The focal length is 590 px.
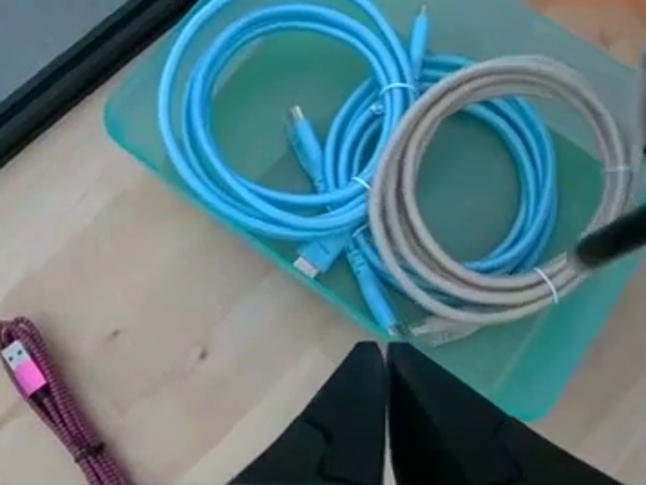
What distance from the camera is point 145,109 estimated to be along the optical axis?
1.178ft

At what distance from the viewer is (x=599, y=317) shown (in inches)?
13.05

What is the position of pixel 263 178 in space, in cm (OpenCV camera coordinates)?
(-3.6, -3.8, 35.0)

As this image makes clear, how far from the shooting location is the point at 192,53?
36.5 centimetres

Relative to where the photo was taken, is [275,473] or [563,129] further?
[563,129]

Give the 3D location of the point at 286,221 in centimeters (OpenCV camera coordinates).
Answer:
(-1.8, -1.0, 29.8)

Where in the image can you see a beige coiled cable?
(388, 199)

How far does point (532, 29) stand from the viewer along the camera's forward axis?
37.8 centimetres

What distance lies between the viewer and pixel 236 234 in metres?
0.34

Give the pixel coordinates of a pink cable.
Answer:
[51,400]

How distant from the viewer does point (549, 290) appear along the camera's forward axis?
30.2cm

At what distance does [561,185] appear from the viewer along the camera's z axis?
351 mm

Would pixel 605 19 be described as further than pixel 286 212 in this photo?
Yes

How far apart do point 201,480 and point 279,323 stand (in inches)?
3.66

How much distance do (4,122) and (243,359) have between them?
0.637ft

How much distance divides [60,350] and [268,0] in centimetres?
24.8

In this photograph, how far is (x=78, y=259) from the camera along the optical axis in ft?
1.10

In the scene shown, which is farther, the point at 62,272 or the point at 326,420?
the point at 62,272

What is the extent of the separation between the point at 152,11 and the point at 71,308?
186 mm
